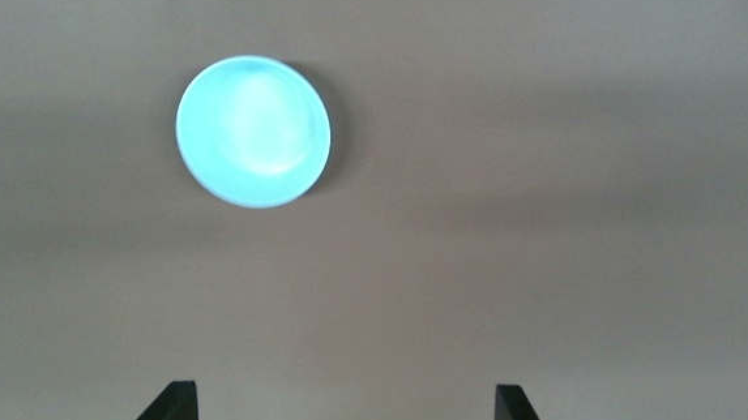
My fingers need to get to the blue bowl at pixel <253, 132>. Left or right, up or down, forward or back, by how much each? [cm]
left: 9.9cm; up: 9.6cm; forward: 28.5cm

